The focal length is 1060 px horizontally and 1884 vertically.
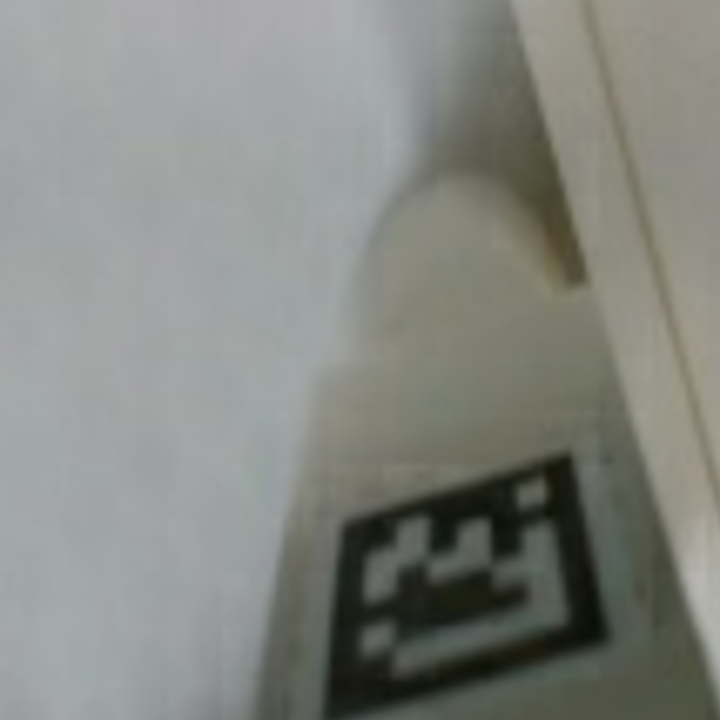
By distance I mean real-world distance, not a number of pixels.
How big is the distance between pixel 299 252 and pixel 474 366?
55mm

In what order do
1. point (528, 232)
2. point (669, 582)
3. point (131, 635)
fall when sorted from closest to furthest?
1. point (669, 582)
2. point (528, 232)
3. point (131, 635)

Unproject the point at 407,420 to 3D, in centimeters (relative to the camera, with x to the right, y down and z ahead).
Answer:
(0.4, 0.3, 9.2)

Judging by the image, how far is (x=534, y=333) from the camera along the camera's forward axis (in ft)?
0.318

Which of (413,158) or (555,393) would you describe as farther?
(413,158)

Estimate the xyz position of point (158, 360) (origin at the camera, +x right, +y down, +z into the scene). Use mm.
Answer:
(-28, 0, 150)

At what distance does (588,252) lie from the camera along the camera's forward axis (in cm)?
11.9

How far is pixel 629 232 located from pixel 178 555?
72 mm

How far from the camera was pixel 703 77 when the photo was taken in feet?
0.374

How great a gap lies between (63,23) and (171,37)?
0.045 ft

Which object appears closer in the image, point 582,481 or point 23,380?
point 582,481

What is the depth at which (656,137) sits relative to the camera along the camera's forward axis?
11.6cm

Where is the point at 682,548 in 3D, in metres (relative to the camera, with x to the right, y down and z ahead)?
(0.039, 0.013, 0.126)

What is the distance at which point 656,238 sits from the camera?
0.118m

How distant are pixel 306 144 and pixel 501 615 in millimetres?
78

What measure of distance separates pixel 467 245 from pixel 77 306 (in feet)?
0.177

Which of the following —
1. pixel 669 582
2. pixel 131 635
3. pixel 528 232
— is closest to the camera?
pixel 669 582

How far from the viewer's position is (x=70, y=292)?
0.148 m

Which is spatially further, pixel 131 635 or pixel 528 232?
pixel 131 635

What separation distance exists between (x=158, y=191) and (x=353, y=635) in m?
0.079

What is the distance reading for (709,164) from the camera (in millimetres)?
116

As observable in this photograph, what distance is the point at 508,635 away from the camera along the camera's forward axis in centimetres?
7.0

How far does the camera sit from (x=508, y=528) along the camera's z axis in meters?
0.078
